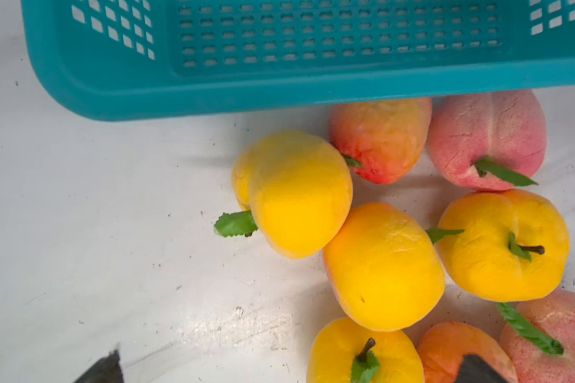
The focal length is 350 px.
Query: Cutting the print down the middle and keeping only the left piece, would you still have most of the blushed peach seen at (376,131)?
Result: no
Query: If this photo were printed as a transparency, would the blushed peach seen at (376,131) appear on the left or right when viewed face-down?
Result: left
